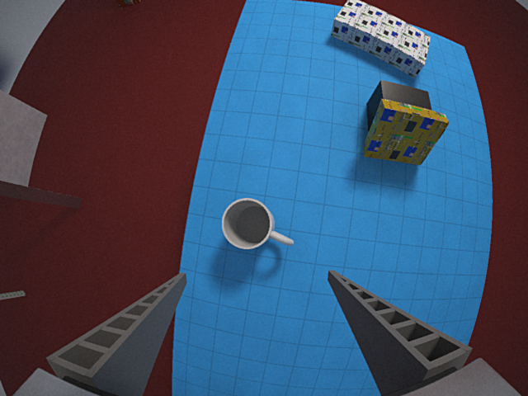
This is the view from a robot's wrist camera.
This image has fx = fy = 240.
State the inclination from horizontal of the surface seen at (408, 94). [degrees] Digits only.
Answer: 0
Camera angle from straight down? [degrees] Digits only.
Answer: 9
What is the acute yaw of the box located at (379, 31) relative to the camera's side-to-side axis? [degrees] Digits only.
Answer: 30
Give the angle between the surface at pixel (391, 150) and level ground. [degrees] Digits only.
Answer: 68
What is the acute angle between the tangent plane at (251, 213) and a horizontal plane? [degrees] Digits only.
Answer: 0
